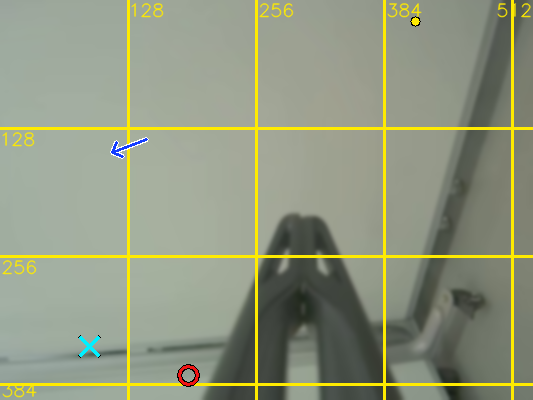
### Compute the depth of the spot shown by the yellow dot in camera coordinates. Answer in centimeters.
56.7 cm

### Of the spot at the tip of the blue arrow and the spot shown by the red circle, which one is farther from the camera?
the spot shown by the red circle

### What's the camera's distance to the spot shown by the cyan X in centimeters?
90.4 cm

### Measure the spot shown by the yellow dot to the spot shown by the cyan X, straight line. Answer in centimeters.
96.2 cm

